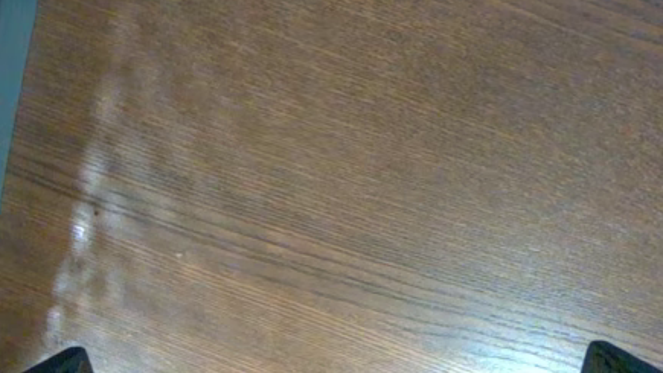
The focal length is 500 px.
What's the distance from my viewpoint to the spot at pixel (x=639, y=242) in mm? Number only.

241

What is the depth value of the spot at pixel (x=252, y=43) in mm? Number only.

245

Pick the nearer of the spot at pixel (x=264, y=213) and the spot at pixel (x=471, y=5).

spot at pixel (x=471, y=5)

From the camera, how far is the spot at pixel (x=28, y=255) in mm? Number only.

291

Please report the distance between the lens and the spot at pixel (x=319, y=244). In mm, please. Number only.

264

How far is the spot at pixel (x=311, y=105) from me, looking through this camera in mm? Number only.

248

